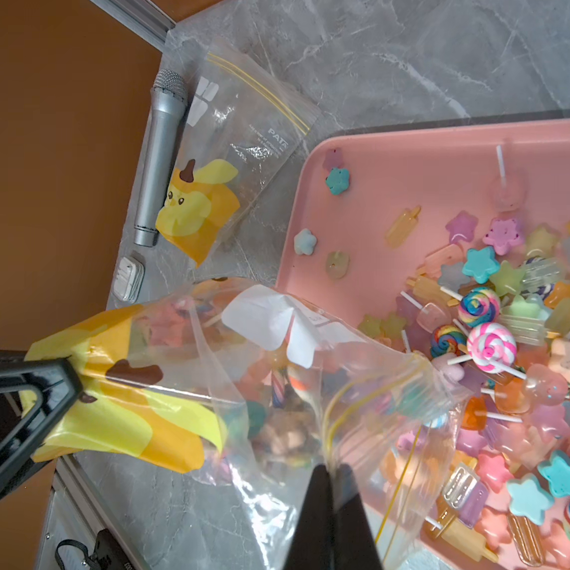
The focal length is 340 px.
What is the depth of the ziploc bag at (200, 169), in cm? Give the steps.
Actual span ~ 19.7 cm
Edges: (157, 229), (270, 74)
Span in pixels = sqrt((270 - 157)**2 + (229 - 74)**2) = 192 px
Distance from the camera = focal length * actual span / span in pixels = 340 * 19.7 / 192 = 34.9 cm
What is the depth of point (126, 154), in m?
0.594
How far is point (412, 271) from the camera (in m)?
0.265
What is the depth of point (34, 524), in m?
0.602
